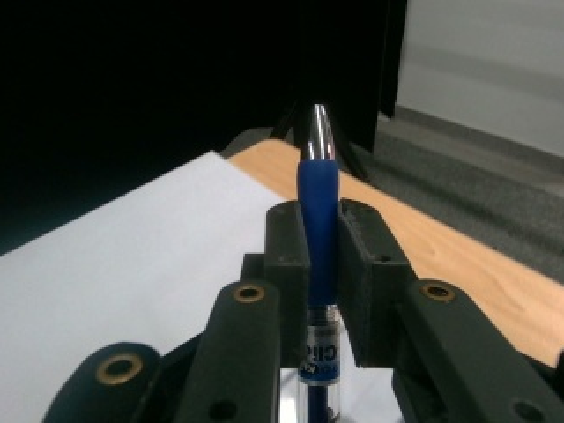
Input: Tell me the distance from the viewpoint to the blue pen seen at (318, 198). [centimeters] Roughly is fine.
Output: 10
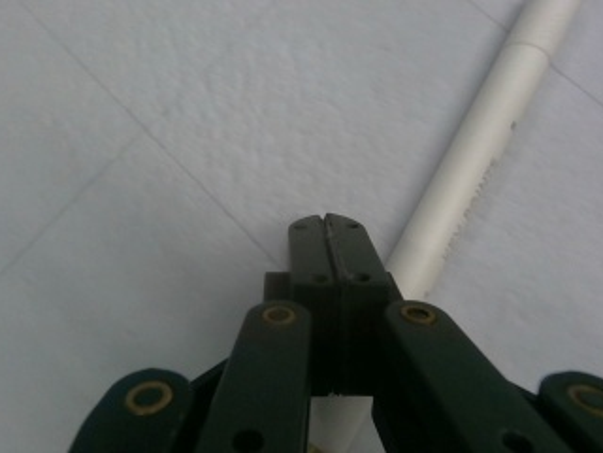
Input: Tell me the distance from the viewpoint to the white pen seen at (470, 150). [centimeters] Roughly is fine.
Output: 11
